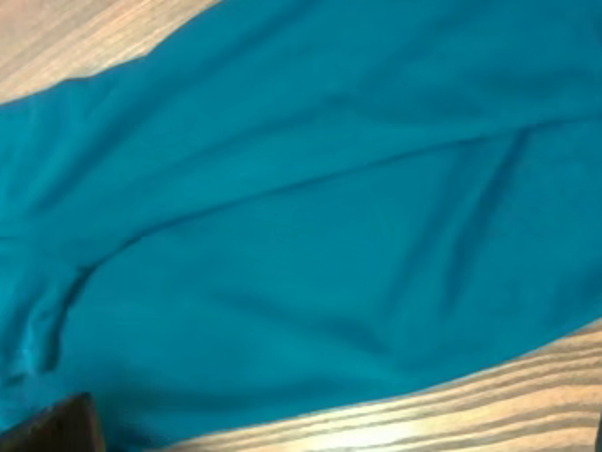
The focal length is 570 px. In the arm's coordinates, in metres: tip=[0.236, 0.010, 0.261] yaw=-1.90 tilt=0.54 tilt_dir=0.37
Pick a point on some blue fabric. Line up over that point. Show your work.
Blue fabric: at (286, 221)
Where the gripper would land: (524, 264)
Offset right in the picture ≈ -0.165 m
Offset up in the picture ≈ 0.022 m
Picture right, in the arm's axes = (cos(yaw), sin(yaw)) = (cos(-1.90), sin(-1.90)) = (-0.323, -0.946)
Picture up, in the arm's axes = (-sin(yaw), cos(yaw)) = (0.946, -0.323)
Move = offset right * picture right + offset up * picture up = -0.165 * (-0.323, -0.946) + 0.022 * (0.946, -0.323) = (0.074, 0.149) m
New position = tip + move = (0.236, 0.010) + (0.074, 0.149) = (0.310, 0.159) m
Length of the move = sqrt(0.074^2 + 0.149^2) = 0.166 m
Already lined up (within 0.02 m)? 0.166 >= 0.02, so no
